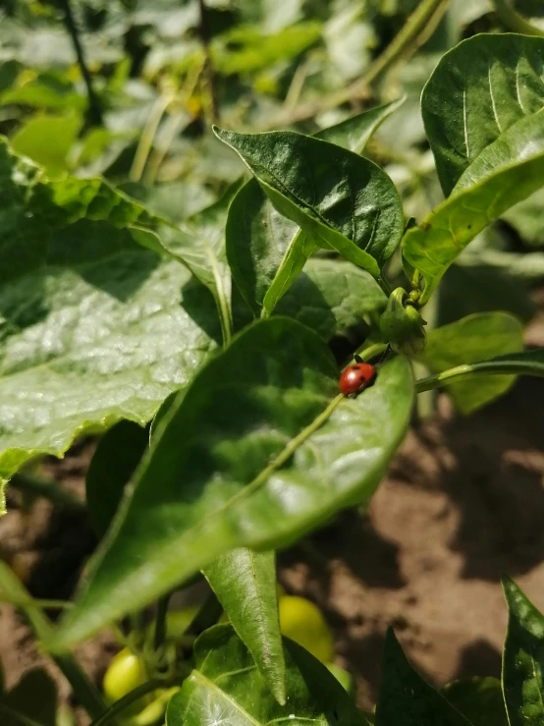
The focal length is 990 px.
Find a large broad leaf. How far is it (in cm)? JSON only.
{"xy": [245, 465], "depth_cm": 17.1}
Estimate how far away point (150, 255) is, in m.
0.268
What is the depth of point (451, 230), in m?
0.194
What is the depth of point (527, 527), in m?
0.382
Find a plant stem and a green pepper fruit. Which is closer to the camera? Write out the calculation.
Plant stem: at (148, 137), depth: about 44.0 cm
Green pepper fruit: at (403, 324), depth: about 20.5 cm
Comparison: 20.5 < 44.0
Answer: green pepper fruit
